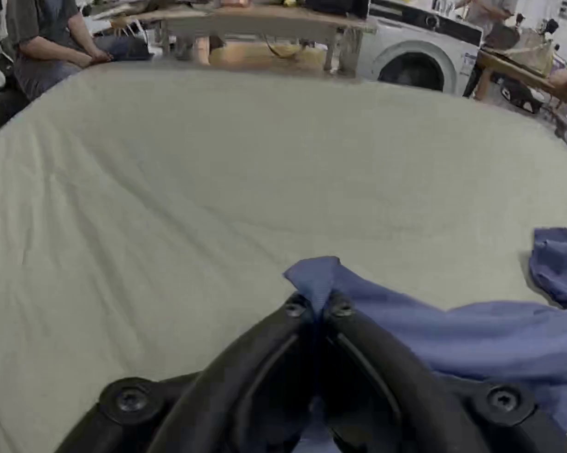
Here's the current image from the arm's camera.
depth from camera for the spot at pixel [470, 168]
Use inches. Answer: About 16.8 inches
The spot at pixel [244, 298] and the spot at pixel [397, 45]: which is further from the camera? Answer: The spot at pixel [397, 45]
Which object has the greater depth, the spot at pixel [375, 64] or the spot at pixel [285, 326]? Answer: The spot at pixel [375, 64]
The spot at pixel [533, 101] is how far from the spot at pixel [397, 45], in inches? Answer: About 145.7 inches
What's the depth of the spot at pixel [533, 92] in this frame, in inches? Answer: About 90.2 inches
